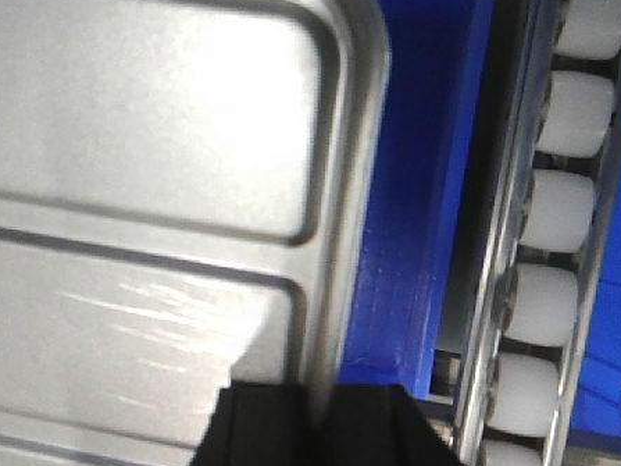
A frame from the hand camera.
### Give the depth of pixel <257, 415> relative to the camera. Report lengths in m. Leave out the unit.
0.102

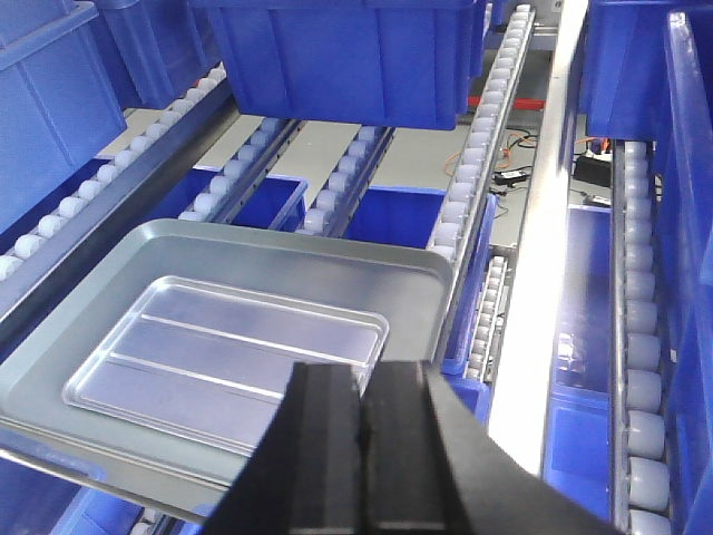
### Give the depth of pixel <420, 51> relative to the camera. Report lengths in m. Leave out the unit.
0.638

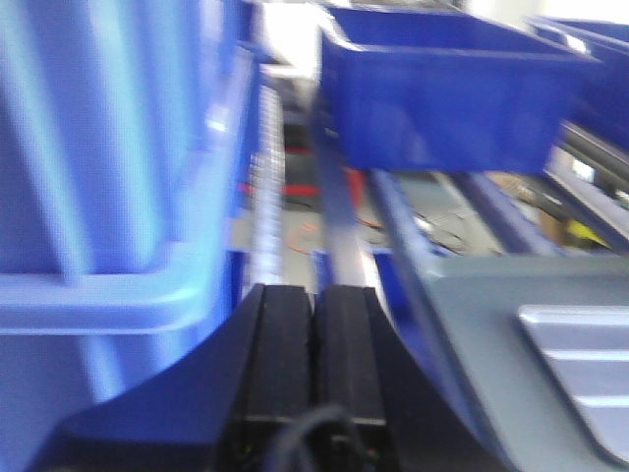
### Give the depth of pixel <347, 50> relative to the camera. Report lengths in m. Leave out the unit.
0.601

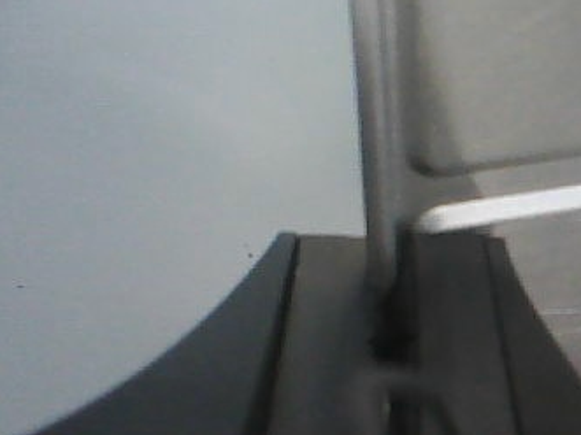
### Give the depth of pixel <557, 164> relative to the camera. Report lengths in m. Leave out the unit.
0.139

